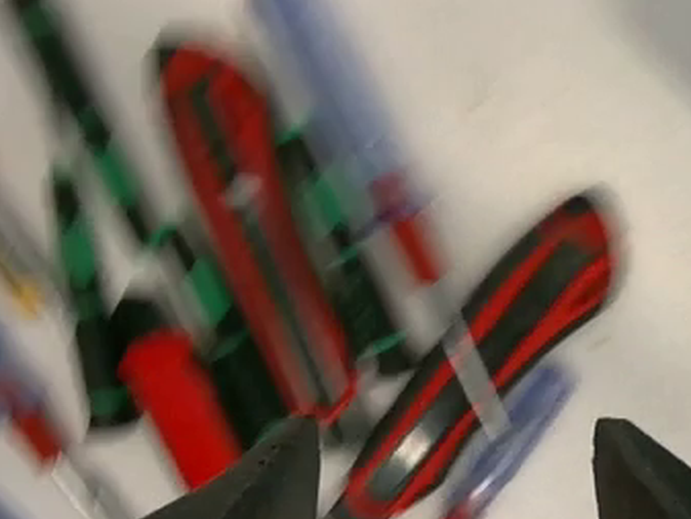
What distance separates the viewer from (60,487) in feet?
1.046

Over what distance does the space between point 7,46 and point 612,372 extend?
24.4 centimetres

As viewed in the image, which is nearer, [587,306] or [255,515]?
[255,515]

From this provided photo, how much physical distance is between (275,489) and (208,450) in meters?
0.187

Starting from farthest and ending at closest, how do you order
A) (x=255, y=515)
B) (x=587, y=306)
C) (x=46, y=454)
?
(x=46, y=454), (x=587, y=306), (x=255, y=515)

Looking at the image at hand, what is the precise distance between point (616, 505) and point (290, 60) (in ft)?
0.690

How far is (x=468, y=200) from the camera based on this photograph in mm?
292

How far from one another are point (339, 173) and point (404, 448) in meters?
0.101

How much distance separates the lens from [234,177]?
0.284 m

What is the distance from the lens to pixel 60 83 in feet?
0.950

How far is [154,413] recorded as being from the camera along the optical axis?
0.978ft

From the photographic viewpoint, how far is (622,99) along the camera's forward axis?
0.282 meters

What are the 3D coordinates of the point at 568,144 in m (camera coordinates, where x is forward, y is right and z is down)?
(0.286, 0.081, -0.042)

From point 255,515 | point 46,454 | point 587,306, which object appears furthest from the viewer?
point 46,454

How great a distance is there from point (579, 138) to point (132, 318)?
0.173m

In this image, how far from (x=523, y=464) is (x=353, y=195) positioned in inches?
4.79

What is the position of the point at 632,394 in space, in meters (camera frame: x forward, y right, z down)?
(0.295, 0.110, 0.052)

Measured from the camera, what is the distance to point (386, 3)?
286 mm

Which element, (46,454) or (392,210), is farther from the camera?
(46,454)

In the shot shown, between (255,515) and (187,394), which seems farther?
(187,394)

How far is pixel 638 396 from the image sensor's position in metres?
0.295

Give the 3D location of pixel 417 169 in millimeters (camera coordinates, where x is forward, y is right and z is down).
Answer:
(292, 26, -32)

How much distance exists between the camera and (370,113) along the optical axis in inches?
11.46
